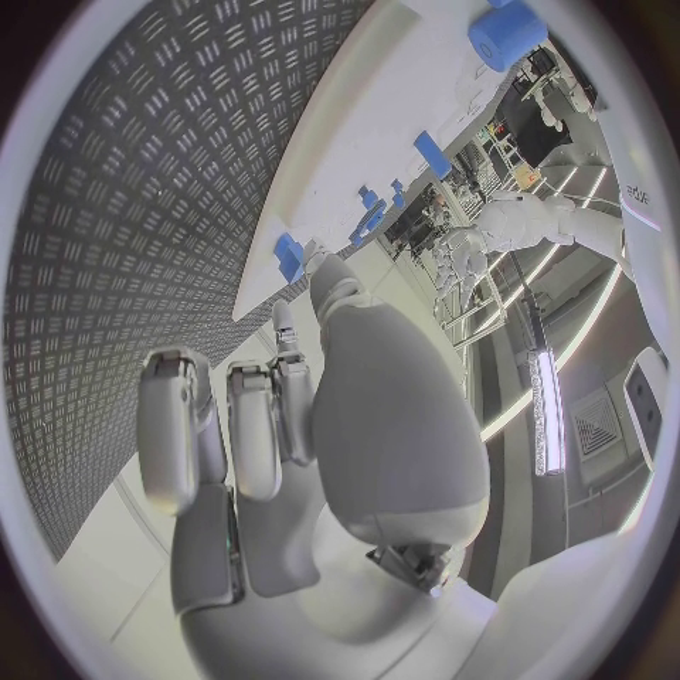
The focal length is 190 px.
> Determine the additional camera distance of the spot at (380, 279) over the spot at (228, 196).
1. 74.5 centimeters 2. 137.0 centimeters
2
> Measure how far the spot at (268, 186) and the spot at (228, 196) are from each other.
2.4 centimeters
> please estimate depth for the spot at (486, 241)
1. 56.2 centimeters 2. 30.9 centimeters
2
